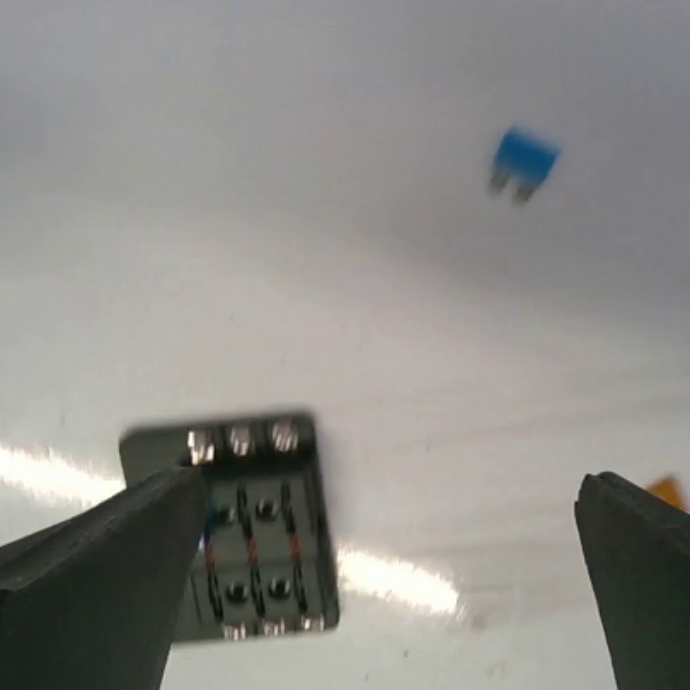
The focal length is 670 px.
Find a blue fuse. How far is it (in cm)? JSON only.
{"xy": [525, 159], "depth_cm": 22.5}
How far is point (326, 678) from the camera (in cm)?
27.3
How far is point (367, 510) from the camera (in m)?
0.255
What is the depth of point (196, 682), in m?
0.272
